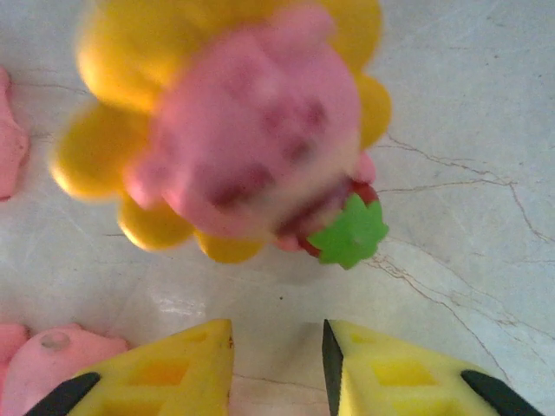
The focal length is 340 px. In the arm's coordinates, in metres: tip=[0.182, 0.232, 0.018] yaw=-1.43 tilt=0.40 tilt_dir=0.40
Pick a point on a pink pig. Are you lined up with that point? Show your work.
Pink pig: at (282, 90)
Going straight down, the gripper lands at: (282, 324)
Error right in the picture ≈ 0.005 m
Error up in the picture ≈ 0.057 m
Picture right, in the arm's axes = (cos(yaw), sin(yaw)) = (cos(-1.43), sin(-1.43)) = (0.140, -0.990)
Picture up, in the arm's axes = (-sin(yaw), cos(yaw)) = (0.990, 0.140)
Move = error right × picture right + error up × picture up = 0.005 × (0.140, -0.990) + 0.057 × (0.990, 0.140) = (0.057, 0.003) m
Target = tip + move = (0.182, 0.232) + (0.057, 0.003) = (0.239, 0.235) m
Distance to move = √(0.057² + 0.003²) = 0.057 m
Lined up (within 0.02 m)? 0.057 ≥ 0.02, so no
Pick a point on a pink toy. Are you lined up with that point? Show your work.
Pink toy: at (35, 364)
Going straight down, the gripper lands at: (282, 324)
Error right in the picture ≈ -0.063 m
Error up in the picture ≈ -0.005 m
Picture right, in the arm's axes = (cos(yaw), sin(yaw)) = (cos(-1.43), sin(-1.43)) = (0.140, -0.990)
Picture up, in the arm's axes = (-sin(yaw), cos(yaw)) = (0.990, 0.140)
Move = error right × picture right + error up × picture up = -0.063 × (0.140, -0.990) + (-0.005) × (0.990, 0.140) = (-0.014, 0.062) m
Target = tip + move = (0.182, 0.232) + (-0.014, 0.062) = (0.168, 0.294) m
Distance to move = √((-0.014)² + 0.062²) = 0.064 m
Lined up (within 0.02 m)? 0.064 ≥ 0.02, so no
